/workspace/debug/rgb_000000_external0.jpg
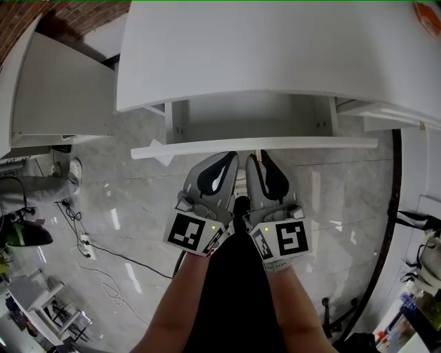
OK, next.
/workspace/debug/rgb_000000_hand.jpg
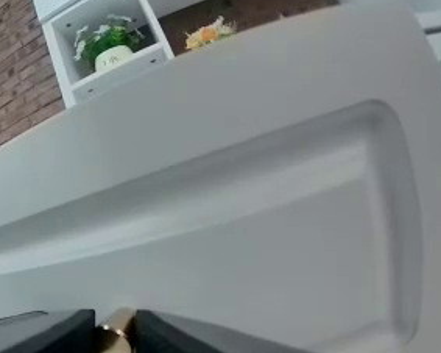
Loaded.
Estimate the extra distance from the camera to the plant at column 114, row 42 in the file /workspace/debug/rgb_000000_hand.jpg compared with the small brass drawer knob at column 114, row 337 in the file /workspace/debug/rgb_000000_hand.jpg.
by 47.5 cm
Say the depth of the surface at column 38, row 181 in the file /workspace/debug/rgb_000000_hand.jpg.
Roughly 8.7 cm from the viewpoint.
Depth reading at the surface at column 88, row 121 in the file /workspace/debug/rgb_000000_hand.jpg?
Maybe 9.1 cm.
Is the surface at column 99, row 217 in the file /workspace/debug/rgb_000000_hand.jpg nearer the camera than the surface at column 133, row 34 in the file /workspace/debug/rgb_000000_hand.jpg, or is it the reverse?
Closer: the surface at column 99, row 217 in the file /workspace/debug/rgb_000000_hand.jpg
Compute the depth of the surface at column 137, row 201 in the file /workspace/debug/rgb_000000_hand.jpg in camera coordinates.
I'd estimate 9.8 cm.
